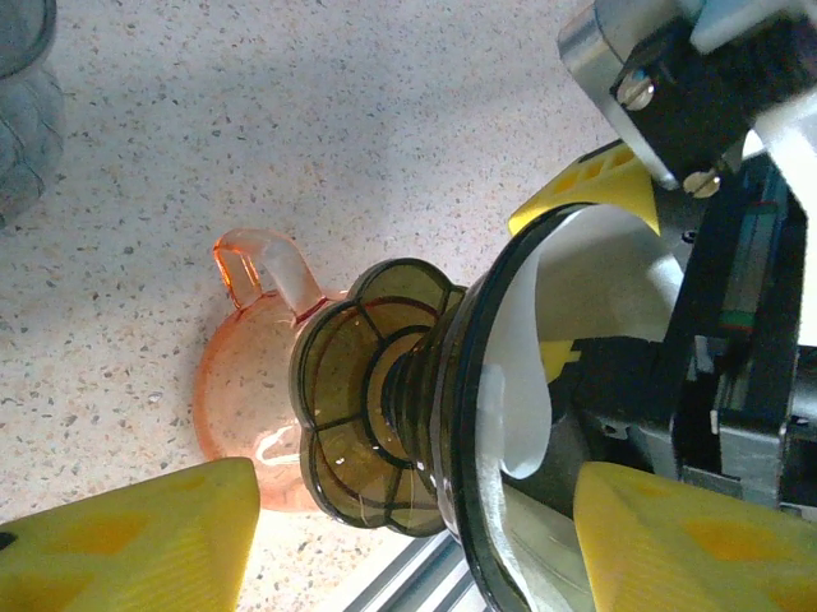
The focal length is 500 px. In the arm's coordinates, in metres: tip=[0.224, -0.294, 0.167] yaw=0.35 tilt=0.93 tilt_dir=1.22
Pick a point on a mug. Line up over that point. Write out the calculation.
Mug: pixel (238, 395)
Spot straight below the gripper: (415, 487)
Offset right in the picture ≈ 0.024 m (measured parallel to the ground, though from here the point appears left of the landing spot)
Offset up in the picture ≈ 0.018 m
Picture right, in the arm's axes = (cos(yaw), sin(yaw)) = (cos(0.35), sin(0.35)) = (0.939, 0.343)
Picture up, in the arm's axes = (-sin(yaw), cos(yaw)) = (-0.343, 0.939)
Move = offset right × picture right + offset up × picture up = 0.024 × (0.939, 0.343) + 0.018 × (-0.343, 0.939) = (0.016, 0.025) m
New position = tip + move = (0.224, -0.294) + (0.016, 0.025) = (0.240, -0.269) m
Length of the move = √(0.016² + 0.025²) = 0.030 m
Lined up already (within 0.02 m)? 0.030 ≥ 0.02, so no
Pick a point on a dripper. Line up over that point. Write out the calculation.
Dripper: pixel (370, 395)
Spot straight below the gripper: (415, 487)
Offset right in the picture ≈ 0.033 m (measured parallel to the ground, though from here the point appears left of the landing spot)
Offset up in the picture ≈ 0.018 m
Picture right, in the arm's axes = (cos(yaw), sin(yaw)) = (cos(0.35), sin(0.35)) = (0.939, 0.343)
Picture up, in the arm's axes = (-sin(yaw), cos(yaw)) = (-0.343, 0.939)
Move = offset right × picture right + offset up × picture up = 0.033 × (0.939, 0.343) + 0.018 × (-0.343, 0.939) = (0.025, 0.028) m
New position = tip + move = (0.224, -0.294) + (0.025, 0.028) = (0.249, -0.266) m
Length of the move = √(0.025² + 0.028²) = 0.038 m
Lined up already (within 0.02 m)? 0.038 ≥ 0.02, so no
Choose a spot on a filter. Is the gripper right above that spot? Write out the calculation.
Filter: pixel (517, 383)
Spot straight below the gripper: (415, 487)
Offset right in the picture ≈ 0.015 m
Offset up in the picture ≈ 0.020 m
Picture right, in the arm's axes = (cos(yaw), sin(yaw)) = (cos(0.35), sin(0.35)) = (0.939, 0.343)
Picture up, in the arm's axes = (-sin(yaw), cos(yaw)) = (-0.343, 0.939)
Move = offset right × picture right + offset up × picture up = 0.015 × (0.939, 0.343) + 0.020 × (-0.343, 0.939) = (0.007, 0.024) m
New position = tip + move = (0.224, -0.294) + (0.007, 0.024) = (0.231, -0.270) m
Length of the move = √(0.007² + 0.024²) = 0.025 m
Lined up (within 0.02 m)? 0.025 ≥ 0.02, so no
